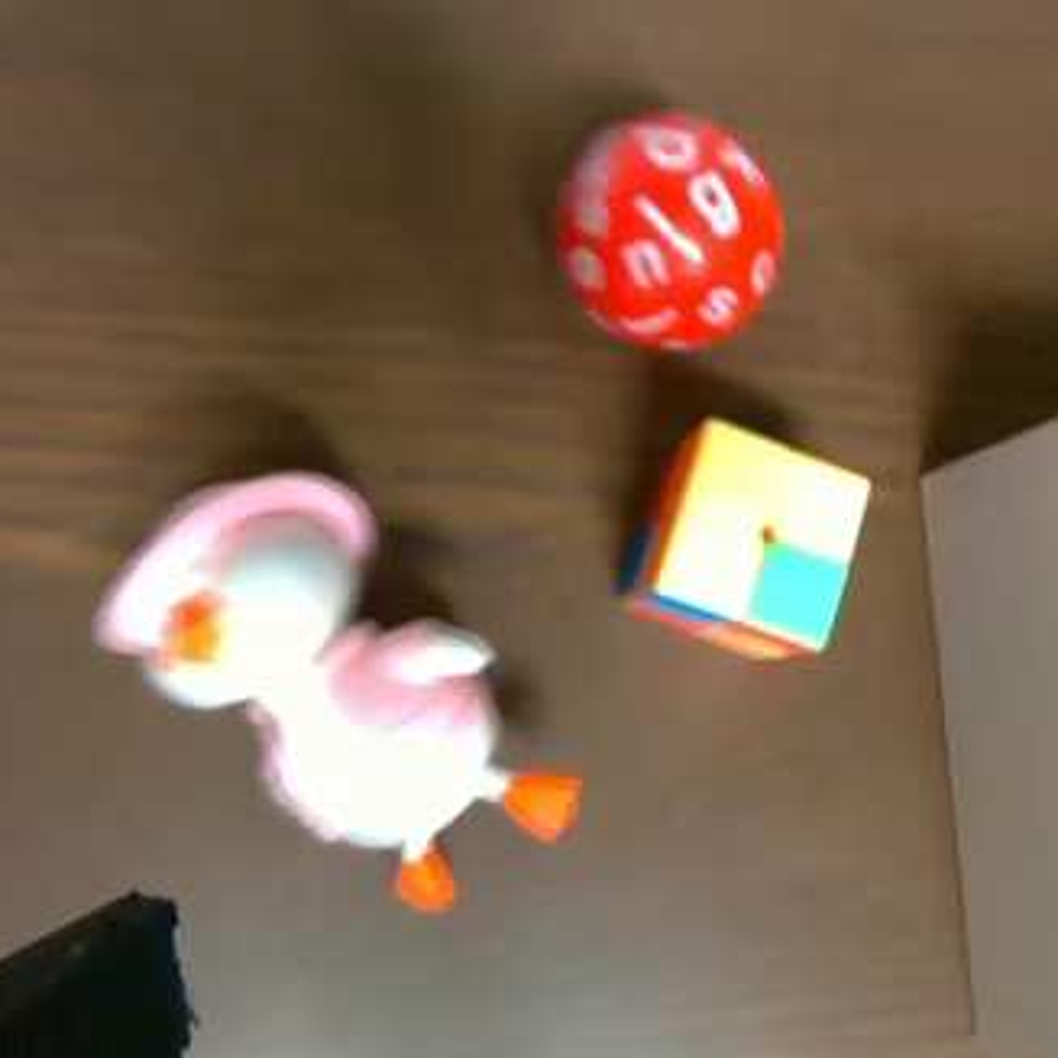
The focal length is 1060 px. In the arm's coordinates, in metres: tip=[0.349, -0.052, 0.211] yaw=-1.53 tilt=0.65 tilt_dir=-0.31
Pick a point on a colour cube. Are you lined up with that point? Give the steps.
Colour cube: pixel (742, 554)
Going straight down, the gripper lands at: (472, 804)
Gap right in the image ≈ 0.063 m
Gap up in the image ≈ 0.067 m
Image right, in the arm's axes = (cos(yaw), sin(yaw)) = (cos(-1.53), sin(-1.53)) = (0.041, -0.999)
Image up, in the arm's axes = (-sin(yaw), cos(yaw)) = (0.999, 0.041)
Move = gap right × image right + gap up × image up = 0.063 × (0.041, -0.999) + 0.067 × (0.999, 0.041) = (0.070, -0.060) m
Goal = tip + move = (0.349, -0.052) + (0.070, -0.060) = (0.419, -0.112) m
Length of the move = √(0.070² + (-0.060)²) = 0.092 m
Lined up (within 0.02 m)? 0.092 ≥ 0.02, so no
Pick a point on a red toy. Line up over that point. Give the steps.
Red toy: pixel (671, 215)
Going straight down, the gripper lands at: (472, 804)
Gap right in the image ≈ 0.038 m
Gap up in the image ≈ 0.152 m
Image right, in the arm's axes = (cos(yaw), sin(yaw)) = (cos(-1.53), sin(-1.53)) = (0.041, -0.999)
Image up, in the arm's axes = (-sin(yaw), cos(yaw)) = (0.999, 0.041)
Move = gap right × image right + gap up × image up = 0.038 × (0.041, -0.999) + 0.152 × (0.999, 0.041) = (0.153, -0.032) m
Goal = tip + move = (0.349, -0.052) + (0.153, -0.032) = (0.502, -0.084) m
Length of the move = √(0.153² + (-0.032)²) = 0.156 m
Lined up already (within 0.02 m)? 0.156 ≥ 0.02, so no
